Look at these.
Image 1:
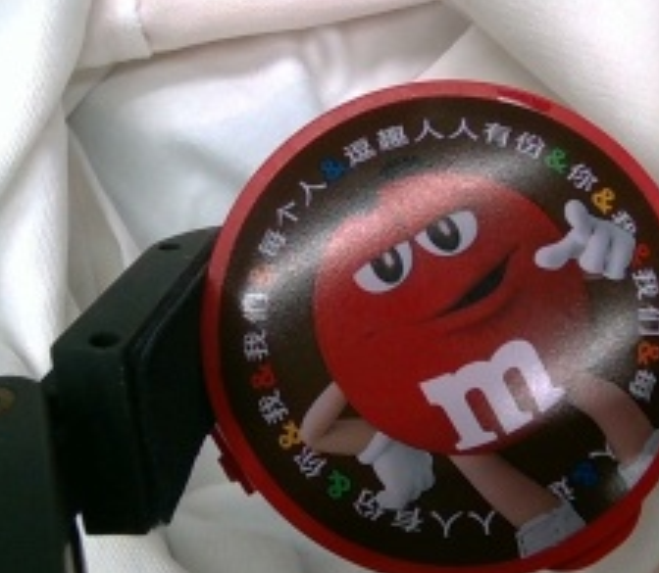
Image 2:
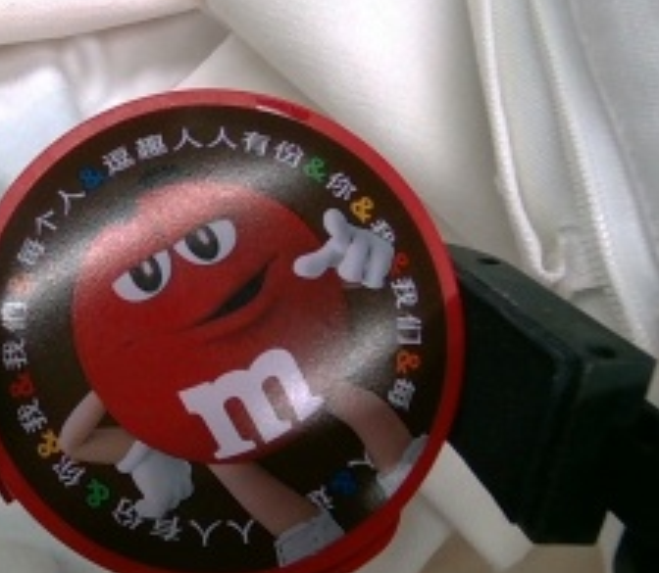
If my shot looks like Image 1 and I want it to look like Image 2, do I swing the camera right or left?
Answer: right
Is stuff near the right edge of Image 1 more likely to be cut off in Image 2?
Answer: no
